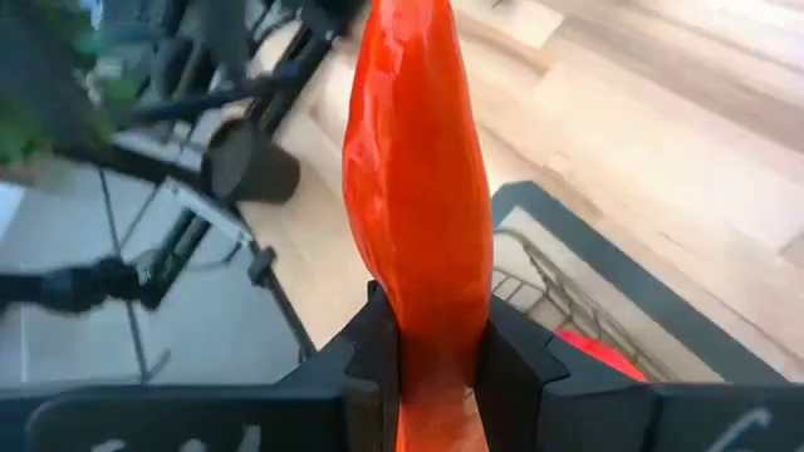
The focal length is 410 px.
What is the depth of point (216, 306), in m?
2.02
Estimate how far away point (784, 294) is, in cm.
27.4
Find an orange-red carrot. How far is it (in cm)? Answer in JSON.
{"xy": [421, 163], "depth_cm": 7.3}
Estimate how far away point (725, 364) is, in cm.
28.3
